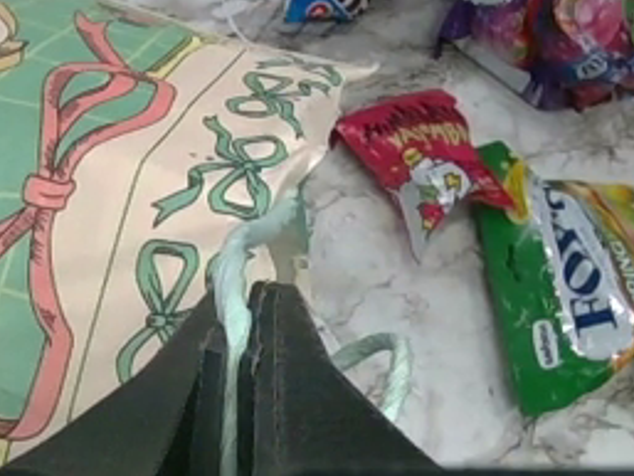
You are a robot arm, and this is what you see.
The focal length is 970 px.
(1) Estimate depth: the purple-pink packet at 583,33.
Options: 530 mm | 245 mm | 360 mm | 166 mm
Solution: 530 mm
(2) Does pixel 403,161 appear deeper in the image than pixel 109,373?
Options: No | Yes
Solution: Yes
(3) distance camera pixel 228,378
Options: 209 mm | 105 mm
Solution: 105 mm
(4) What depth does the camera see the red packet at 420,144 at?
Options: 225 mm | 324 mm | 156 mm | 467 mm
Solution: 467 mm
(5) Along the viewing direction, how far away is pixel 580,455?
Options: 486 mm | 263 mm
Solution: 486 mm
(6) Taking pixel 208,205 as the closer one, how much farther is pixel 317,188?
Options: 210 mm | 308 mm
Solution: 308 mm
